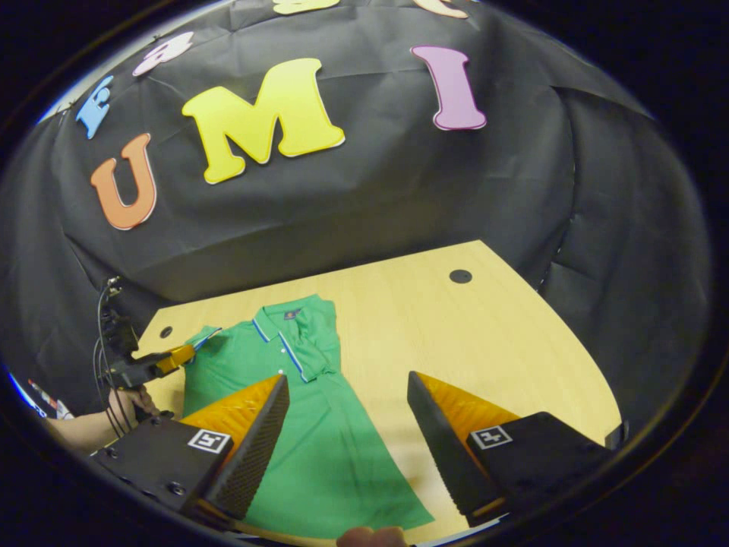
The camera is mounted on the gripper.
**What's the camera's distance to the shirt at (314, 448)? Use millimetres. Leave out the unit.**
255

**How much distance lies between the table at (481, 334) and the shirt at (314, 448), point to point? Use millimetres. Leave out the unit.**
351

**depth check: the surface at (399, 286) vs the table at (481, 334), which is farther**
surface at (399, 286)

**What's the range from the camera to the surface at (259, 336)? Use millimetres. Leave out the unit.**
494

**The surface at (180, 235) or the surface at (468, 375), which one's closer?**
surface at (468, 375)

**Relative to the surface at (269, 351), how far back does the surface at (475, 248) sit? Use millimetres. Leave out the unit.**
218

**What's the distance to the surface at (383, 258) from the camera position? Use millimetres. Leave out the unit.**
695

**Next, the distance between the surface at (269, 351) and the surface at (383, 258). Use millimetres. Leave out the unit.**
417

